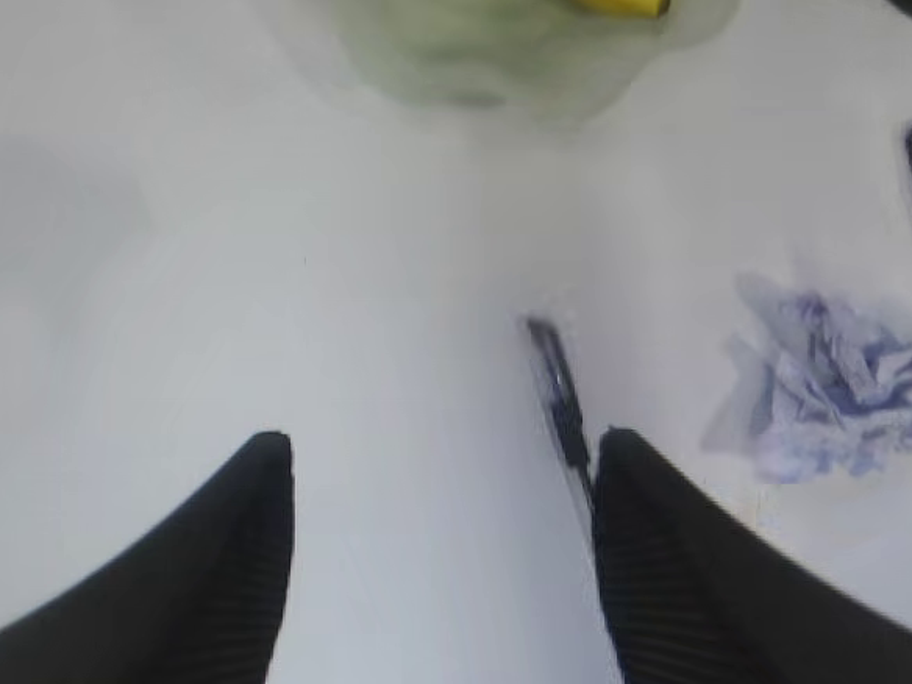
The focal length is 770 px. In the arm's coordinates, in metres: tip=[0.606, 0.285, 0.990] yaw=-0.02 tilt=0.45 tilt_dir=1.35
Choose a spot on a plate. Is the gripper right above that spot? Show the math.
Plate: pixel (447, 28)
Where the gripper would land: (390, 388)
Gap right in the image: about 0.024 m
Gap up in the image: about 0.163 m
Image right, in the arm's axes = (cos(yaw), sin(yaw)) = (cos(-0.02), sin(-0.02)) = (1.000, -0.020)
Image up, in the arm's axes = (-sin(yaw), cos(yaw)) = (0.020, 1.000)
Move = gap right * image right + gap up * image up = 0.024 * (1.000, -0.020) + 0.163 * (0.020, 1.000) = (0.027, 0.163) m
Goal = tip + move = (0.606, 0.285) + (0.027, 0.163) = (0.633, 0.448) m
Length of the move = sqrt(0.027^2 + 0.163^2) = 0.165 m
Lined up (within 0.02 m)? 0.165 >= 0.02, so no
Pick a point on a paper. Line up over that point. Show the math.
Paper: pixel (830, 388)
Where the gripper would land: (390, 388)
Gap right in the image: about 0.184 m
Gap up in the image: about 0.004 m
Image right, in the arm's axes = (cos(yaw), sin(yaw)) = (cos(-0.02), sin(-0.02)) = (1.000, -0.020)
Image up, in the arm's axes = (-sin(yaw), cos(yaw)) = (0.020, 1.000)
Move = gap right * image right + gap up * image up = 0.184 * (1.000, -0.020) + 0.004 * (0.020, 1.000) = (0.184, 0.000) m
Goal = tip + move = (0.606, 0.285) + (0.184, 0.000) = (0.790, 0.285) m
Length of the move = sqrt(0.184^2 + 0.000^2) = 0.184 m
Lined up before moving (within 0.02 m)? 0.184 >= 0.02, so no
